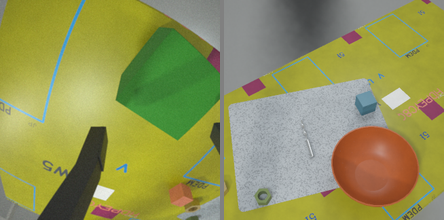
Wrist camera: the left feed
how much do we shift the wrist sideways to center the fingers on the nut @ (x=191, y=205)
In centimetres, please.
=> About 9.9 cm to the right.
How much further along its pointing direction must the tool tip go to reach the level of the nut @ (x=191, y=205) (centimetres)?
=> Approx. 6.0 cm.
